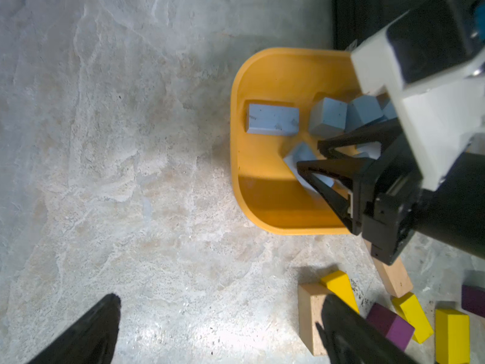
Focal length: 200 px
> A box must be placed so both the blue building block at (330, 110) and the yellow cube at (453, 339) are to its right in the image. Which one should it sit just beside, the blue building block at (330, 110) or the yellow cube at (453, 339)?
the blue building block
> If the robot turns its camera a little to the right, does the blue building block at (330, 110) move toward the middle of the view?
yes
